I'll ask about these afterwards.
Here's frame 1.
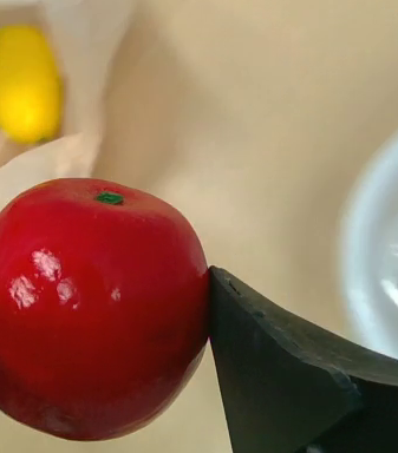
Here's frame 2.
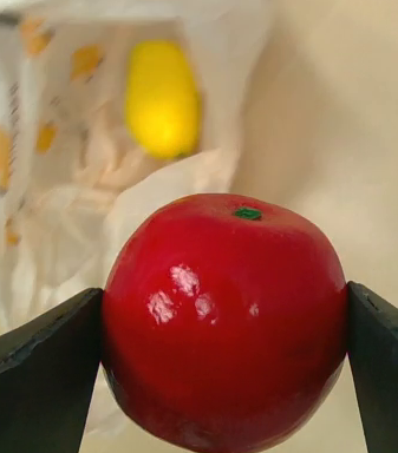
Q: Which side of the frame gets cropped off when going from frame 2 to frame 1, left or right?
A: left
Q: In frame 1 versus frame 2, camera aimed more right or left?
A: right
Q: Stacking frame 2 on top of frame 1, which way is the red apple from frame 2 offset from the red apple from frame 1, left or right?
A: right
